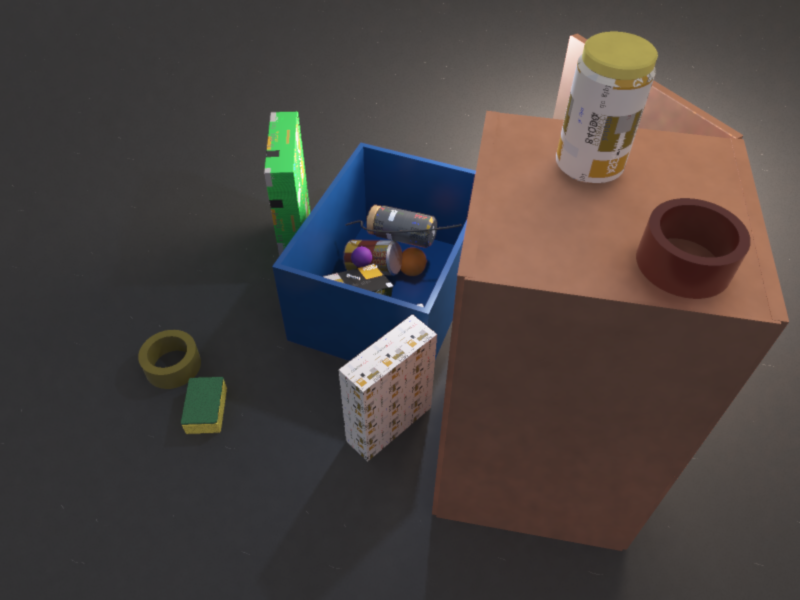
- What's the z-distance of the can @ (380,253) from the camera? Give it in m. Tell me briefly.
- 1.40 meters from the camera.
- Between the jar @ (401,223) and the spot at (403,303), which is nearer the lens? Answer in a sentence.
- The spot at (403,303) is closer.
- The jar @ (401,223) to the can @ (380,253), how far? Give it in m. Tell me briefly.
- Approximately 0.08 meters.
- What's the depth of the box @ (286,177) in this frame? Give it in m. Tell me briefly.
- Around 1.26 meters.
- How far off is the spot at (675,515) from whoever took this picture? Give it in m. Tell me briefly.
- About 1.14 meters from the camera.
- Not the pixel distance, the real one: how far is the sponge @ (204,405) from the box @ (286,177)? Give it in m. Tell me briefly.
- approx 0.45 meters
